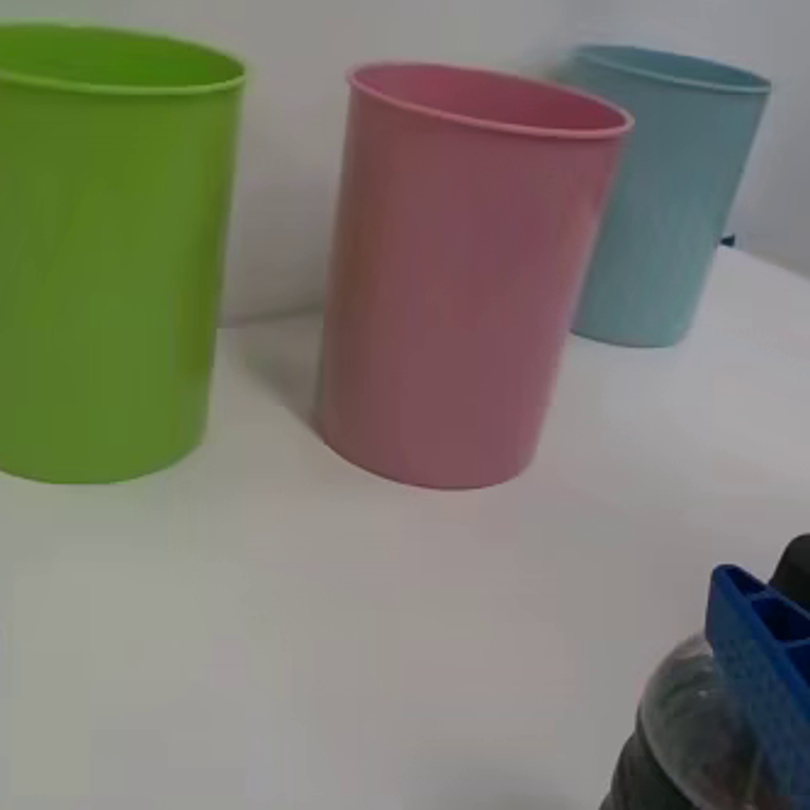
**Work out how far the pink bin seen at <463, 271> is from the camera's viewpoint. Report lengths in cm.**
Approx. 52.3 centimetres.

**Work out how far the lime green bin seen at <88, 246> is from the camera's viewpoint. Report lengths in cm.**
Approx. 47.7 centimetres.

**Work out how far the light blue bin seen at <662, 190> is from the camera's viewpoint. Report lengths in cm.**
Approx. 75.2 centimetres.

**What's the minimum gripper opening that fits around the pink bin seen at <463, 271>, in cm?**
Approx. 14.7 centimetres.

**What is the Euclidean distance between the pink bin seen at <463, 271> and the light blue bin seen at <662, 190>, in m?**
Approx. 0.303 metres.

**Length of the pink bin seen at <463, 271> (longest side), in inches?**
Approx. 10.7 inches.

